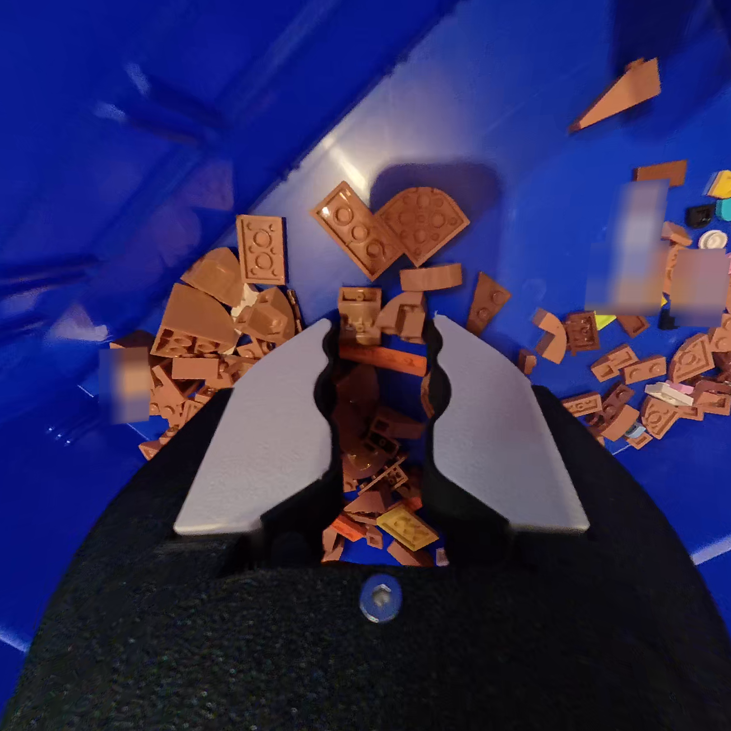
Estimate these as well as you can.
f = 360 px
What distance is the spot at pixel (x=613, y=17) from the camera at? No need to be exact. Spell it out.
ten centimetres

Camera distance of the spot at pixel (x=139, y=274)? No need to be exact. Spell it out.
twelve centimetres

Depth of the spot at pixel (x=311, y=464) from the viewer? No need to be exact. Spell it out.
seven centimetres

Along the viewing direction, how far away is the spot at pixel (x=144, y=601)? No need to be exact. Spell it out.
six centimetres

What's the distance to the spot at pixel (x=438, y=128) from the camera position? No need to be exact. Spell it out.
twelve centimetres

in the picture how much farther away the spot at pixel (x=587, y=181) is than the spot at pixel (x=503, y=399)
No need to be exact. Spell it out.
three centimetres

How much is the distance from the spot at pixel (x=144, y=601) to the spot at pixel (x=587, y=181)? No need to be exact. Spell it out.
sixteen centimetres

